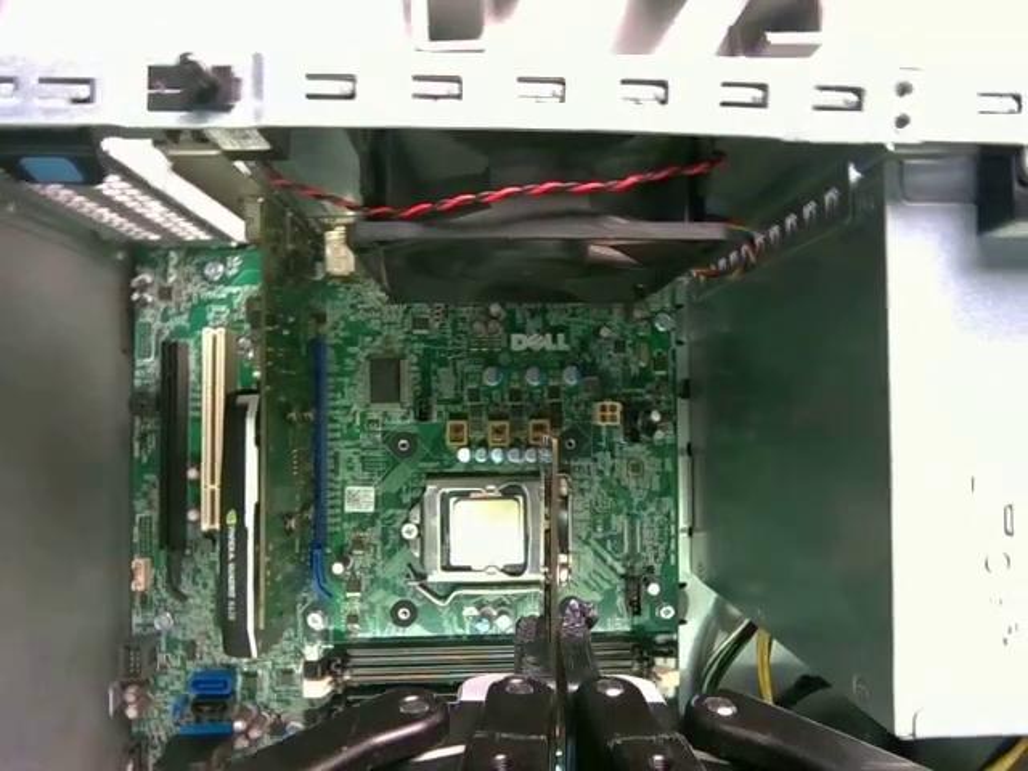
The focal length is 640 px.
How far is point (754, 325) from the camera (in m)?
0.229
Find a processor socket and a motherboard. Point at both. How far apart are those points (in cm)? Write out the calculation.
Processor socket: pixel (479, 522), depth ≈ 28.2 cm
Motherboard: pixel (347, 450), depth ≈ 28.6 cm
Gap across the image ≈ 6.7 cm
Depth gap = 28.6 − 28.2 = 0.4 cm
Straight-line distance = √(gap across the image² + depth gap²) = √(6.7² + 0.4²) = 6.7 cm
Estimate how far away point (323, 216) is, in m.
0.245
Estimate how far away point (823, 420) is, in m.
0.183
